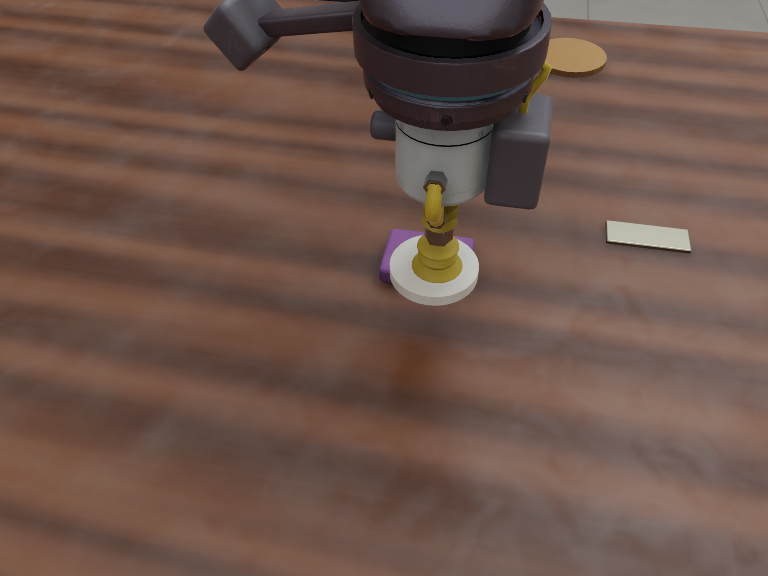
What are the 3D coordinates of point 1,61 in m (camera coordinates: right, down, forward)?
(-0.337, -0.200, 0.579)

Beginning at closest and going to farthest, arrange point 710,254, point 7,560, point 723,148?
point 7,560 < point 710,254 < point 723,148

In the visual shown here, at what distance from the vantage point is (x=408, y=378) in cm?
34.0

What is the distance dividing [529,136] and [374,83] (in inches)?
2.37

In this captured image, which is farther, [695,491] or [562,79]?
[562,79]

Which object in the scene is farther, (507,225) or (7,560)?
(507,225)

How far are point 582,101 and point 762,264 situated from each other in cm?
19.6

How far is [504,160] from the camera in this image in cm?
25.1

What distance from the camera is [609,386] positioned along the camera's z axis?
334 millimetres

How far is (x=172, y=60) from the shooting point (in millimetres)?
575

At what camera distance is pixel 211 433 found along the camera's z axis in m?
0.32

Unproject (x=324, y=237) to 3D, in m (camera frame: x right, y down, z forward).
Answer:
(-0.038, -0.032, 0.415)

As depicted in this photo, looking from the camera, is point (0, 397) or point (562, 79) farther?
point (562, 79)

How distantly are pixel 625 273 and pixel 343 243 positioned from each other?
171 millimetres

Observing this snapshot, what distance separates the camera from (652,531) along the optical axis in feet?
0.93

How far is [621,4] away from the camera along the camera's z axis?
7.731 feet

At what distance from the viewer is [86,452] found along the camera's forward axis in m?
0.31

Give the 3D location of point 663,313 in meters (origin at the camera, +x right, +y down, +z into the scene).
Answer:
(0.156, 0.014, 0.367)

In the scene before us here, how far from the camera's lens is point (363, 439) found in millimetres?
316

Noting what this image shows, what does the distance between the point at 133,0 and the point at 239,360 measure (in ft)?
1.59

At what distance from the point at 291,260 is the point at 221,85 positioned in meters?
0.22

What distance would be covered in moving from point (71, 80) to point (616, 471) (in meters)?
0.52

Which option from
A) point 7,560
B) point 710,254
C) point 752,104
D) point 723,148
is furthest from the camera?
point 752,104
